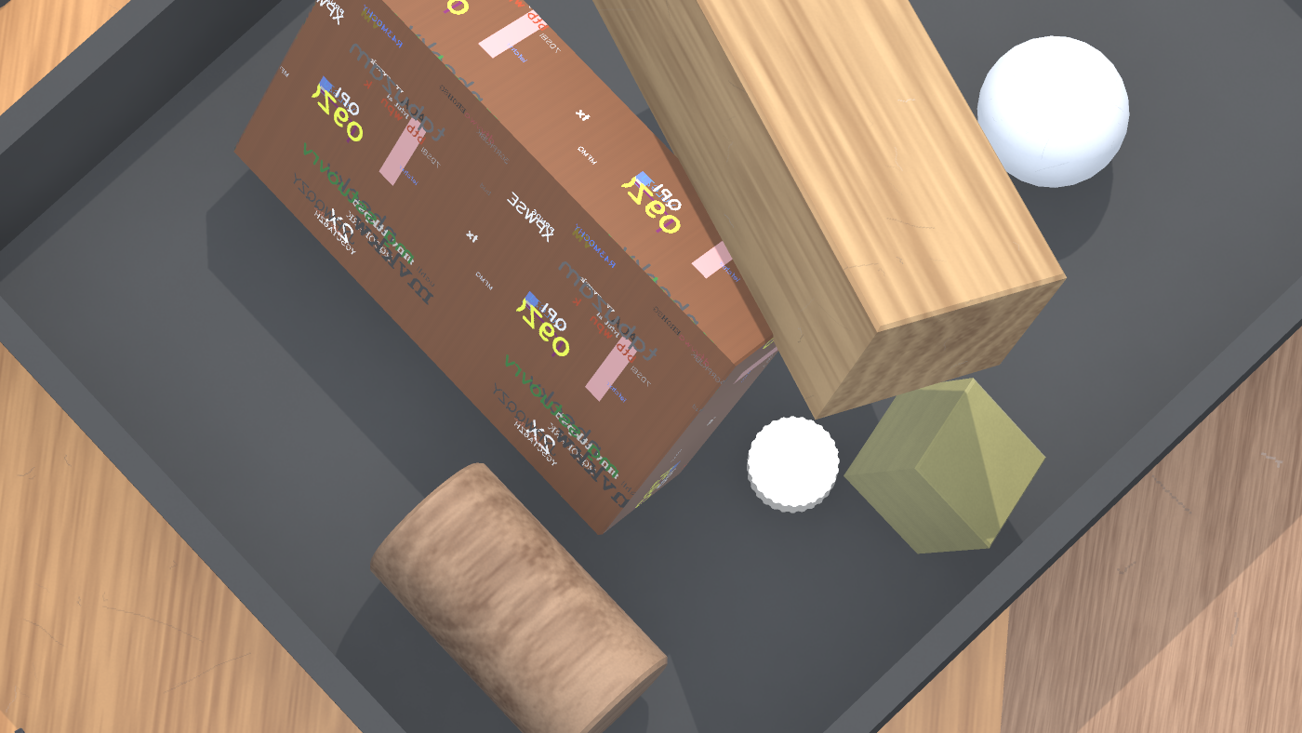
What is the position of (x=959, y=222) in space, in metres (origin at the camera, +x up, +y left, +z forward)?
(0.039, -0.084, 0.960)

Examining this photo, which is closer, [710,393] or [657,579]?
[710,393]

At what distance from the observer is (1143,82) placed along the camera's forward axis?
1087mm

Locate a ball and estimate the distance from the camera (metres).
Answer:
(1054, 111), 1.039 metres

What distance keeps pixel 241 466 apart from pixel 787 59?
8.67 inches

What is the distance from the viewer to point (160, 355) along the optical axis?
3.513ft

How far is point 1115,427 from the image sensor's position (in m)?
1.07

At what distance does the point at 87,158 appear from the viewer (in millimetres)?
1071

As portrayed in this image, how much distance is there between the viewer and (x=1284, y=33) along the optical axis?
1.09 metres

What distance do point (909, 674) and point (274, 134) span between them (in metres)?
0.25

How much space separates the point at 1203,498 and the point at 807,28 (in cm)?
20.3

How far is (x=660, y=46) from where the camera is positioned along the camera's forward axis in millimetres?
995

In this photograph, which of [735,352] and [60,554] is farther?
[60,554]

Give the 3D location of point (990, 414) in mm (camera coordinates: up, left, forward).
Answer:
(-14, -100, 1025)

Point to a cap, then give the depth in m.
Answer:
(792,464), 1.052 m

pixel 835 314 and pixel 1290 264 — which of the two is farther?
pixel 1290 264

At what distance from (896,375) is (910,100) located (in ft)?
0.25

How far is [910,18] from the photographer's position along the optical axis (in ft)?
3.25

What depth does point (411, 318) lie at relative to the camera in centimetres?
104.4
